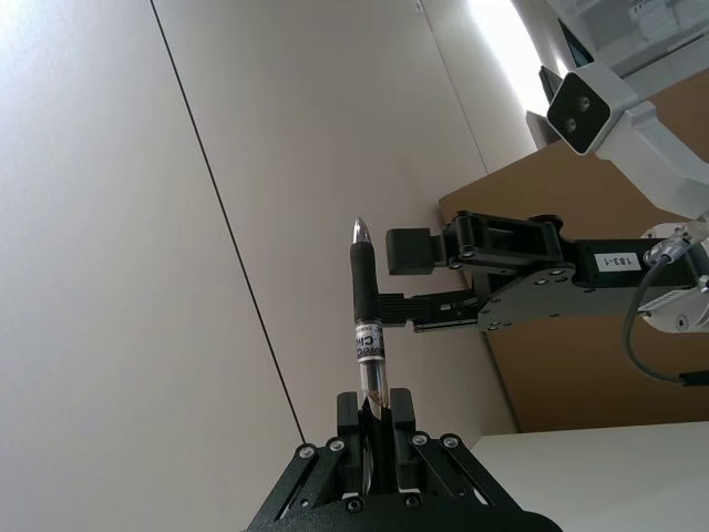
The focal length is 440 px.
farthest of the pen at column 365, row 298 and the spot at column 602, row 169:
spot at column 602, row 169
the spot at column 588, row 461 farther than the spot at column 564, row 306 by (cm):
47.8
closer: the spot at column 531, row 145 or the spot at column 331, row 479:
spot at column 331, row 479
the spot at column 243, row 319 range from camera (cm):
57.1
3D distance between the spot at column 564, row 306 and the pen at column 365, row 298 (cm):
10.8
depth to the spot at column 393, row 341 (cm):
78.1
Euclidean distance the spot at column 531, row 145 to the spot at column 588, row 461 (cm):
121.4
